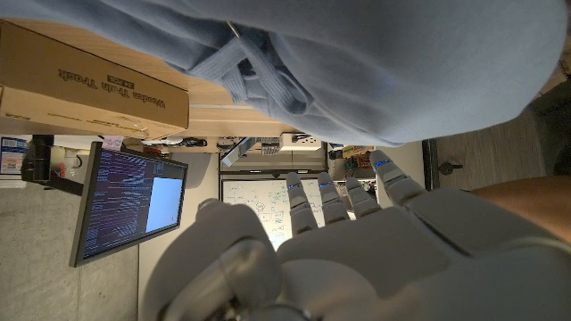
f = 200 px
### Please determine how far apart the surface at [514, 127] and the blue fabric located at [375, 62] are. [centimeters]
171.3 cm.

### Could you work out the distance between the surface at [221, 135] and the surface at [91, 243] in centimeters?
54.1 cm.

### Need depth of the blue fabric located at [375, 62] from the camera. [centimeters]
10.1 cm.

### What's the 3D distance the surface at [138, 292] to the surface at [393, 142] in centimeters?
282.2 cm.

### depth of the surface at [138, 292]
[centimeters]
210.7 cm.

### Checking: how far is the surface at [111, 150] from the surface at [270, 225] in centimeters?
164.8 cm.

